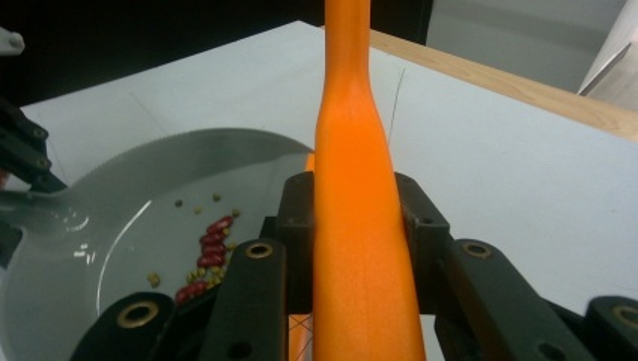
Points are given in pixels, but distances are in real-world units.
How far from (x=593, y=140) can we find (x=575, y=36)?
57.97 inches

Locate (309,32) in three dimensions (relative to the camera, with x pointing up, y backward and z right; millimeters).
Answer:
(228, -503, -14)

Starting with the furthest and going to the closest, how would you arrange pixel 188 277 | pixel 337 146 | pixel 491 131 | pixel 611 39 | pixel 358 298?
1. pixel 611 39
2. pixel 491 131
3. pixel 188 277
4. pixel 337 146
5. pixel 358 298

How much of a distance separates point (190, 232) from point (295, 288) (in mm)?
171

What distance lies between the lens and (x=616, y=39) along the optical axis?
1349 mm

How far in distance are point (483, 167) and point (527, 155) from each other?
1.75 inches

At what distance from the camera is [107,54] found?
45.6cm

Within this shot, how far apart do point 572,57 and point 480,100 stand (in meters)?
1.485

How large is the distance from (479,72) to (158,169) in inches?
16.01

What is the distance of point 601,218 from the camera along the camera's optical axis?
0.735 feet

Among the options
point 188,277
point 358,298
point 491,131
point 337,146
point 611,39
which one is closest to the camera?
point 358,298

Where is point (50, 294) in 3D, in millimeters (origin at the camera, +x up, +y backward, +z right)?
(-61, -174, -144)

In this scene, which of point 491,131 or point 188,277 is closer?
point 188,277

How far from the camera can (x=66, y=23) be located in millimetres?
411

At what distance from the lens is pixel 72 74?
1.444 feet

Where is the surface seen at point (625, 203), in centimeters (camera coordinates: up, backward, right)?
(-1.7, -23.3, 22.0)

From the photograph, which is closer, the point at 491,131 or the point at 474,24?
the point at 491,131

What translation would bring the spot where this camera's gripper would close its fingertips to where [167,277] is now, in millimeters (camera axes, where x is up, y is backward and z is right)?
(-55, -92, -103)

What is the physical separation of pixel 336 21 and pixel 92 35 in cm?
46.9

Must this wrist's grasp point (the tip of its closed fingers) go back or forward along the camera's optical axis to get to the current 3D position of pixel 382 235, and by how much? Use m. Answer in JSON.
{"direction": "back", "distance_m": 0.033}

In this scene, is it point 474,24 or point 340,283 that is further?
point 474,24

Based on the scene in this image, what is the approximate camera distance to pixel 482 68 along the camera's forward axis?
17.46 inches

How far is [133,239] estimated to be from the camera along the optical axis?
22.4cm

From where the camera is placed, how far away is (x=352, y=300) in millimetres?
69

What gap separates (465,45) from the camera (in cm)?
158.4

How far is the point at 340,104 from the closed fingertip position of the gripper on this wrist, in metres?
0.033

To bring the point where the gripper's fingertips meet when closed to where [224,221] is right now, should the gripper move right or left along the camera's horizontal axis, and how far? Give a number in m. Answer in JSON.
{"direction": "left", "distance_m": 0.074}
